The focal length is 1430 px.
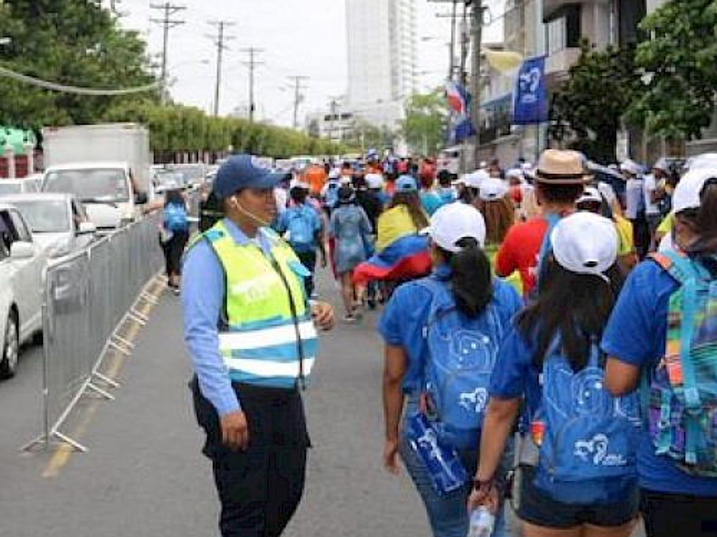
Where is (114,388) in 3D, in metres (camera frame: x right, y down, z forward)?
(-2.14, 1.05, 12.40)

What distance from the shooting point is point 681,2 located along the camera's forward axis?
2217 cm

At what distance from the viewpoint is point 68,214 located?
64.5ft

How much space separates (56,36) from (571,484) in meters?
61.9

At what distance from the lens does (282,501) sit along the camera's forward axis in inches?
217

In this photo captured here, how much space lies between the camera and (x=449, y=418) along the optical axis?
4.99 metres

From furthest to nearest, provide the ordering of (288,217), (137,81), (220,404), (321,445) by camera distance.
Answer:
(137,81), (288,217), (321,445), (220,404)

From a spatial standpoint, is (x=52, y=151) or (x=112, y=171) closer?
(x=112, y=171)

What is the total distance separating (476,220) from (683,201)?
1.07 metres

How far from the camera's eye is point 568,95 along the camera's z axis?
35.3 metres

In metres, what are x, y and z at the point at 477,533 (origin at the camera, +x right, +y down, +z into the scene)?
(0.37, 0.83, 4.48)

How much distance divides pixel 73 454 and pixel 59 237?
9680mm

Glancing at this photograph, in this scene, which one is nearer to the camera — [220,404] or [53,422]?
[220,404]

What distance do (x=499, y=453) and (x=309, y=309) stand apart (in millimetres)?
1385

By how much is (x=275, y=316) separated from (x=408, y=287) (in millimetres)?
543

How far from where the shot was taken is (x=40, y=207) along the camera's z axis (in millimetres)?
19583

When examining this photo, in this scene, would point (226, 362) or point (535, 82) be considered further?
point (535, 82)

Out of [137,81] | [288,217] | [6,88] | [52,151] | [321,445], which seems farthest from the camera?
[137,81]

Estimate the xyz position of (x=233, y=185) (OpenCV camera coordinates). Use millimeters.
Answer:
(-479, -317, 5451)

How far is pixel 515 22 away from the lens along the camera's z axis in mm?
80561

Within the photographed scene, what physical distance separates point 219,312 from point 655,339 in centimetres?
185

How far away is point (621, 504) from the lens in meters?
4.28

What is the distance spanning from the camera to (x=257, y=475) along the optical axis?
211 inches
